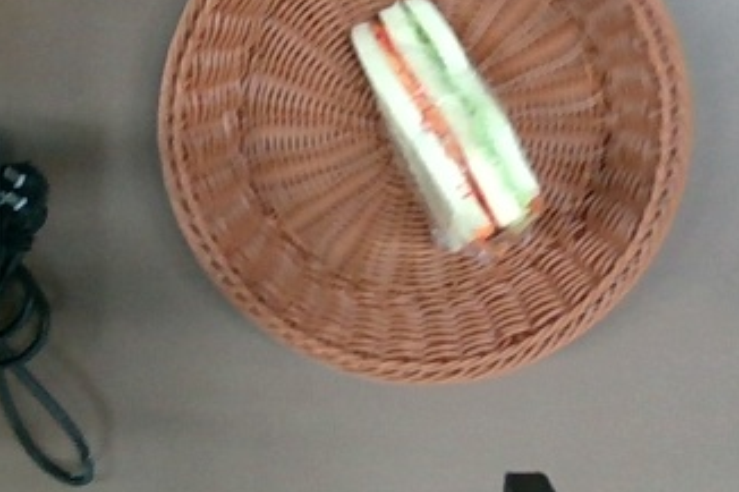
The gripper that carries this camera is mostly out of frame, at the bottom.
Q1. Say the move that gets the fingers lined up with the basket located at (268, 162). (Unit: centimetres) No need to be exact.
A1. left by 4 cm, then up by 1 cm

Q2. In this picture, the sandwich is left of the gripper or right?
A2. right

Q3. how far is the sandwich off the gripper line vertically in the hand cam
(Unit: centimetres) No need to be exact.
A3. up by 4 cm

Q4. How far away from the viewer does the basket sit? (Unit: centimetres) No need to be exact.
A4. 54 cm

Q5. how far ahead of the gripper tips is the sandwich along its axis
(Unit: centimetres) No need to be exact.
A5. 29 cm

